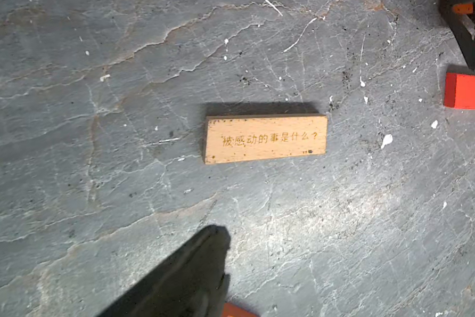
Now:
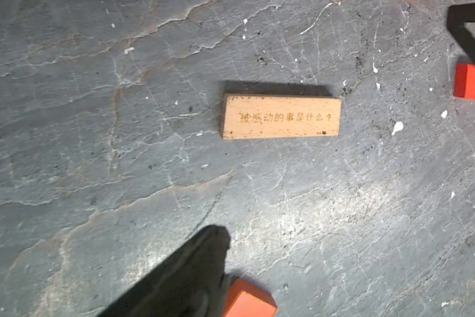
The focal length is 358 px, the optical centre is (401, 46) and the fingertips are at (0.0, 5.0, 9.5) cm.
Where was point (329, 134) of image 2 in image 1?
[315, 152]
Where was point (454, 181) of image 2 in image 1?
[446, 191]
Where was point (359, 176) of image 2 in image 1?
[348, 192]
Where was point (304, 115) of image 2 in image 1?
[289, 134]
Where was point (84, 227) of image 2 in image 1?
[63, 261]
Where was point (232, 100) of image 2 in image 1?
[214, 124]
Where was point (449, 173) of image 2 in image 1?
[440, 183]
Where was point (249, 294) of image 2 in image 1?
out of view
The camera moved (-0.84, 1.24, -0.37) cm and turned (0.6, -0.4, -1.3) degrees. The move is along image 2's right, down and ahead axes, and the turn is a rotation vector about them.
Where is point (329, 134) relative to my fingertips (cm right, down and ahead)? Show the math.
Same point in image 1: (315, 152)
Lens distortion: small
Without the rotation = (315, 152) rotated by (-0.6, 0.4, 1.3) degrees = (315, 154)
Shift in y = 154 − 134 = 20 px
Pixels from centre = 154 − 46 = 108 px
Depth = (focal length × move down − pixels from centre × move ahead) / shift = (358 × 1.24 − 108 × (-0.37)) / 20 = (443.92 − (-39.96)) / 20 = 483.88 / 20 = 24.2 cm
Right of the camera ≈ -4.9 cm
Down from the camera ≈ 5.6 cm
Offset = (right, down, depth) − fingertips = (-4.9, 5.6, 24.2) − (0.0, 5.0, 9.5) = (-4.9, 0.6, 14.7) cm
Between the fingers? no
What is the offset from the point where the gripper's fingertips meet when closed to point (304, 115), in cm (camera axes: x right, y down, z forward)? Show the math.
Same point in image 1: (289, 134)
Lens distortion: small
Without the rotation = (289, 134) rotated by (-0.6, 0.4, 1.3) degrees = (289, 135)
Shift in y = 135 − 115 = 20 px
Pixels from centre = 135 − 46 = 89 px
Depth = (focal length × move down − pixels from centre × move ahead) / shift = (358 × 1.24 − 89 × (-0.37)) / 20 = (443.92 − (-32.93)) / 20 = 476.85 / 20 = 23.8 cm
Right of the camera ≈ -6.5 cm
Down from the camera ≈ 4.3 cm
Offset = (right, down, depth) − fingertips = (-6.5, 4.3, 23.8) − (0.0, 5.0, 9.5) = (-6.5, -0.7, 14.3) cm
Between the fingers? no
